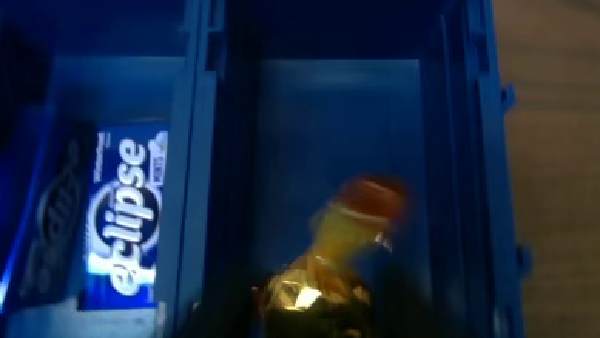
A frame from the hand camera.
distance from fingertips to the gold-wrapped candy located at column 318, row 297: 1.5 cm
